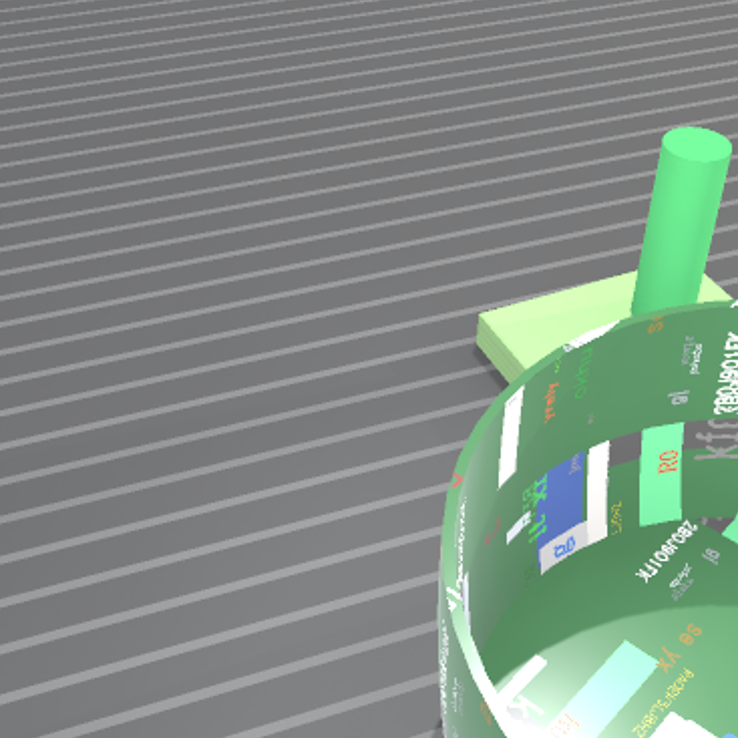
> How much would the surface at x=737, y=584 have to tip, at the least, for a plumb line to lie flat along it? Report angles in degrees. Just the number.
90
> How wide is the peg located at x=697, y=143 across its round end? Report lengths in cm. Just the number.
1.6
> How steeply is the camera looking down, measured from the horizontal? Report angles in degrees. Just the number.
40
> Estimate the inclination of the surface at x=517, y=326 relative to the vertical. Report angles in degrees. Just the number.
90
